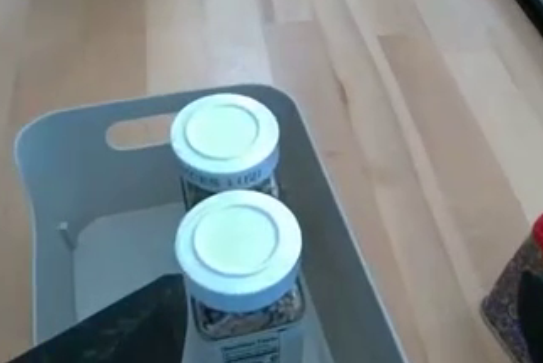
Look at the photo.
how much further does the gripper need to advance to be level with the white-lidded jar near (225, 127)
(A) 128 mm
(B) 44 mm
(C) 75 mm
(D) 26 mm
(A)
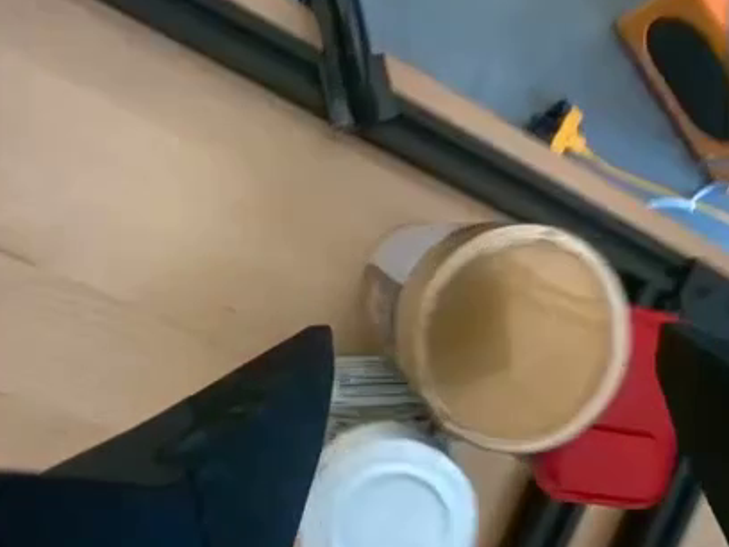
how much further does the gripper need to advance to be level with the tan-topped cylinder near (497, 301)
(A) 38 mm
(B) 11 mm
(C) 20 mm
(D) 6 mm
(A)
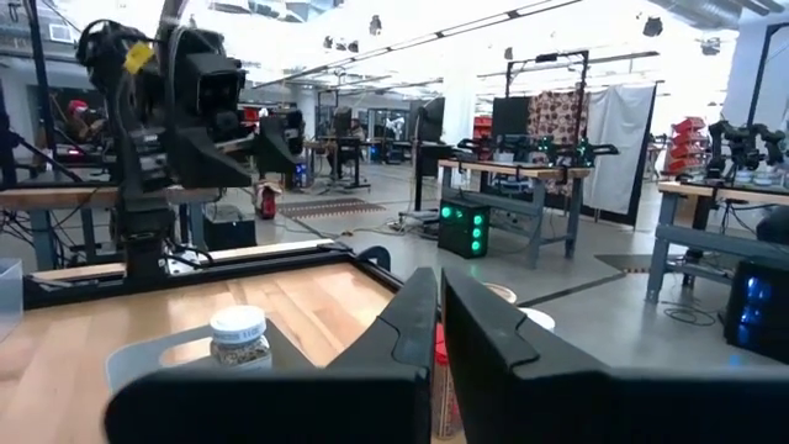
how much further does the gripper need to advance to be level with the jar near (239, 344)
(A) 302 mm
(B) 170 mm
(B)
